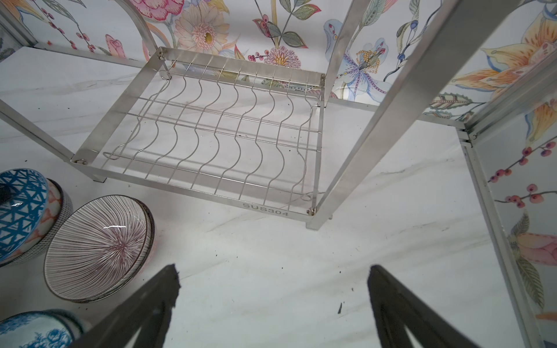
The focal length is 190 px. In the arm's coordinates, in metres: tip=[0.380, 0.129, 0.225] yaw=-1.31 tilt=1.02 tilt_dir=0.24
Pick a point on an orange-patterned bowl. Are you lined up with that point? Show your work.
Orange-patterned bowl: at (52, 196)
Going straight down, the gripper lands at: (265, 286)
Gap right in the picture ≈ -0.285 m
Gap up in the picture ≈ 0.098 m
Picture right, in the arm's axes = (cos(yaw), sin(yaw)) = (cos(-1.31), sin(-1.31)) = (0.258, -0.966)
Picture up, in the arm's axes = (-sin(yaw), cos(yaw)) = (0.966, 0.258)
Move = gap right × picture right + gap up × picture up = -0.285 × (0.258, -0.966) + 0.098 × (0.966, 0.258) = (0.021, 0.301) m
Target = tip + move = (0.380, 0.129) + (0.021, 0.301) = (0.401, 0.430) m
Length of the move = √(0.021² + 0.301²) = 0.302 m
Lined up (within 0.02 m)? 0.302 ≥ 0.02, so no
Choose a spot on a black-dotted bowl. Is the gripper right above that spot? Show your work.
Black-dotted bowl: at (57, 222)
Going straight down, the gripper lands at: (265, 286)
Gap right in the picture ≈ -0.279 m
Gap up in the picture ≈ 0.069 m
Picture right, in the arm's axes = (cos(yaw), sin(yaw)) = (cos(-1.31), sin(-1.31)) = (0.258, -0.966)
Picture up, in the arm's axes = (-sin(yaw), cos(yaw)) = (0.966, 0.258)
Move = gap right × picture right + gap up × picture up = -0.279 × (0.258, -0.966) + 0.069 × (0.966, 0.258) = (-0.005, 0.287) m
Target = tip + move = (0.380, 0.129) + (-0.005, 0.287) = (0.375, 0.416) m
Length of the move = √((-0.005)² + 0.287²) = 0.287 m
Lined up (within 0.02 m)? 0.287 ≥ 0.02, so no
